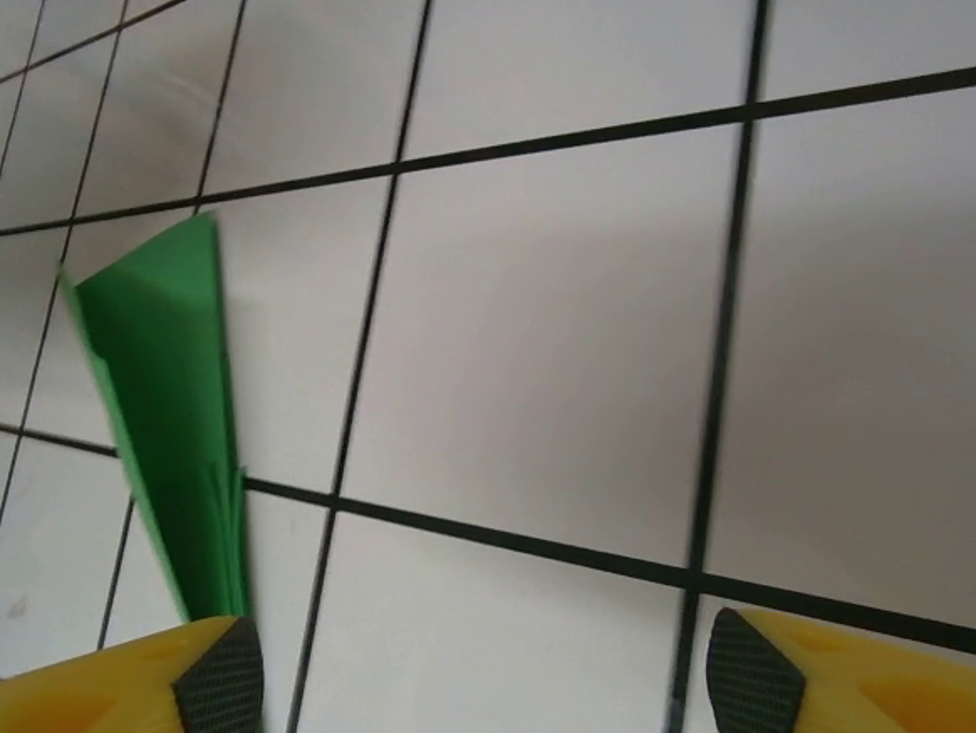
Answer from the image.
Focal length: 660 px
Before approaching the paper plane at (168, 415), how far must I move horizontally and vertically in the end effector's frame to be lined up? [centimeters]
10.9 centimeters to the left and 3.4 centimeters down
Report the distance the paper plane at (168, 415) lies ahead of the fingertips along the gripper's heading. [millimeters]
137 millimeters
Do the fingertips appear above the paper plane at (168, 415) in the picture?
no
